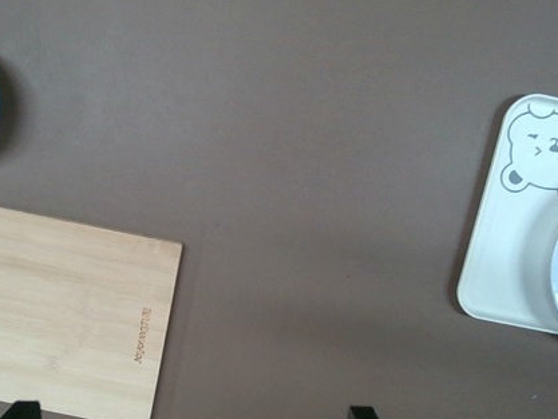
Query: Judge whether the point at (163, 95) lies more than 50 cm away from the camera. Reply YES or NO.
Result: YES
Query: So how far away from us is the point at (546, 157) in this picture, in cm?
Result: 63.0
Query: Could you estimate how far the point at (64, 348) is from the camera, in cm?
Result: 59.2
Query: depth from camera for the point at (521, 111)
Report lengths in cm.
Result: 62.2
